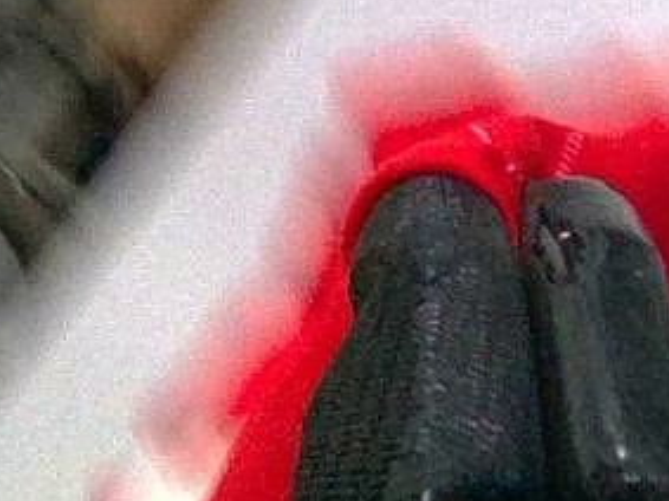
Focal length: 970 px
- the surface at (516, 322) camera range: 3 inches.
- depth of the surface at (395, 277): 3 inches.
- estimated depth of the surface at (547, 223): 3 inches.
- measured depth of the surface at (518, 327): 3 inches.
